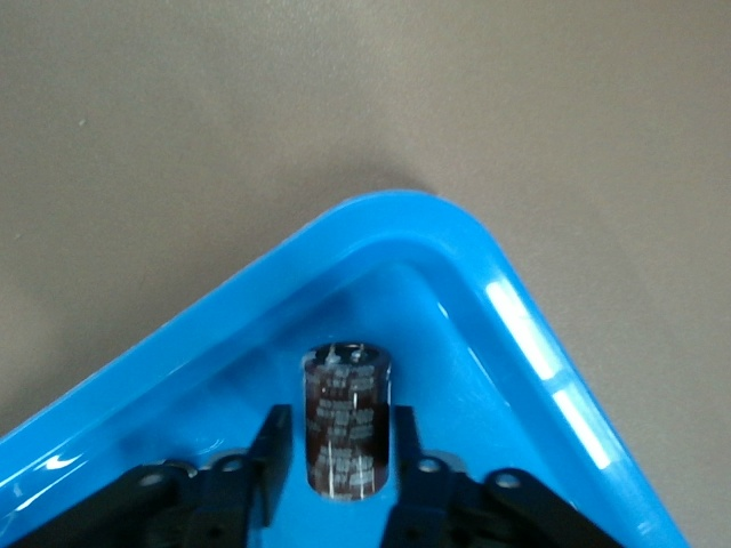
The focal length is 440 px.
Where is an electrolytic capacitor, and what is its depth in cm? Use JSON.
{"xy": [346, 373], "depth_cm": 12.3}
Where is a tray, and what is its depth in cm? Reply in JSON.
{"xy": [394, 271], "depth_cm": 15.7}
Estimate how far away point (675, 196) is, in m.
0.156
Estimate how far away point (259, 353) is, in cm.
16.2
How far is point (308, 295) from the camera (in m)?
0.148
